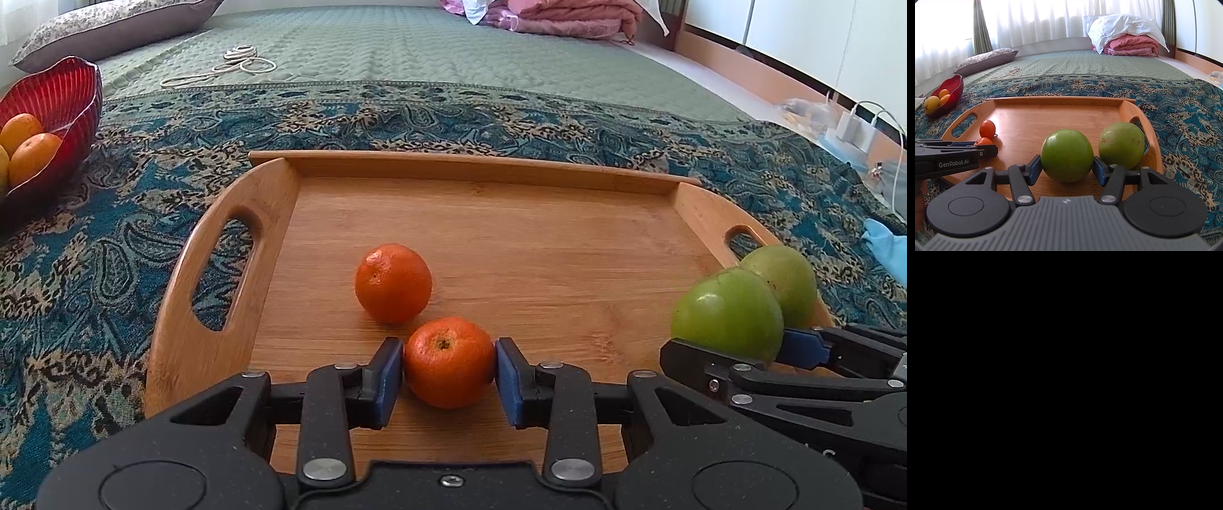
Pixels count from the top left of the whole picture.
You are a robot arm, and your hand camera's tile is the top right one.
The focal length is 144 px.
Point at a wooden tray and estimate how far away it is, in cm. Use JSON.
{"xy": [1053, 108], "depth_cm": 31.0}
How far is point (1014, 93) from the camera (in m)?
0.42
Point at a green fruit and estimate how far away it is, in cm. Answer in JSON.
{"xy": [1067, 155], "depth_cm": 11.2}
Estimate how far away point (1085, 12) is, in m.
1.19
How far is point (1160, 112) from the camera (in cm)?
26.5
